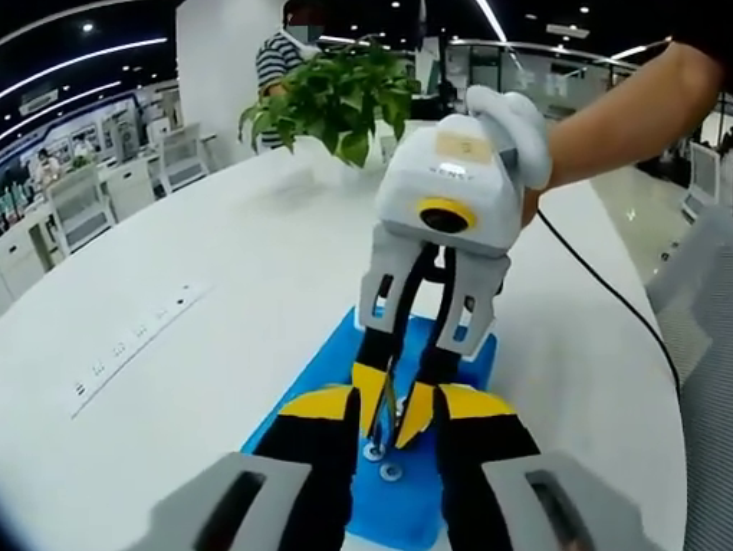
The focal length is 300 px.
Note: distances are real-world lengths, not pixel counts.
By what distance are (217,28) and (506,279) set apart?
11.597 feet

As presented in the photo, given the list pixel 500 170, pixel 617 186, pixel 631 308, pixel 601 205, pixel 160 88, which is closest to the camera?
pixel 500 170

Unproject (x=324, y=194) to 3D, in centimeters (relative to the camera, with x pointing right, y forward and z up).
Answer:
(-9.5, 64.5, 17.4)

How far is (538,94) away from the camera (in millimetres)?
4368

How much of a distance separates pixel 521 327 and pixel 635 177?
5026 mm

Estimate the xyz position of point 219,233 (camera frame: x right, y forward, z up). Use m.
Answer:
(-0.283, 0.530, 0.074)

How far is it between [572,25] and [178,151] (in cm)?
621.6

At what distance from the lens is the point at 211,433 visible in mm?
212

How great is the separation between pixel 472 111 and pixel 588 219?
501mm

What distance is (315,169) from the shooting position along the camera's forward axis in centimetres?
82.7

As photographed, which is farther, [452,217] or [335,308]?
[335,308]

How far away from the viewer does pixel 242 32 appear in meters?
2.19

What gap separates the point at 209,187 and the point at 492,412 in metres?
0.94

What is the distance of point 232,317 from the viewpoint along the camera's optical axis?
0.34 metres

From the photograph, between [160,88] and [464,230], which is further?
[160,88]

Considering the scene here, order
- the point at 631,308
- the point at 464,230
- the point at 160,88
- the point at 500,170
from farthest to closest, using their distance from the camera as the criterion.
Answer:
1. the point at 160,88
2. the point at 631,308
3. the point at 464,230
4. the point at 500,170

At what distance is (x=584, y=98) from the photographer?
12.902ft

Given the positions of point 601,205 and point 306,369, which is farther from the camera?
point 601,205

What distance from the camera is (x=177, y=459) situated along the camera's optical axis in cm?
18.6

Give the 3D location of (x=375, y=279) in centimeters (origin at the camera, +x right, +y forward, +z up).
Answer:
(0.6, 18.2, -0.3)

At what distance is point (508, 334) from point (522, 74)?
6.26 meters

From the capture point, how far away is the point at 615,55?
10.357 feet

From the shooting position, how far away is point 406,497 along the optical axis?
0.545 ft
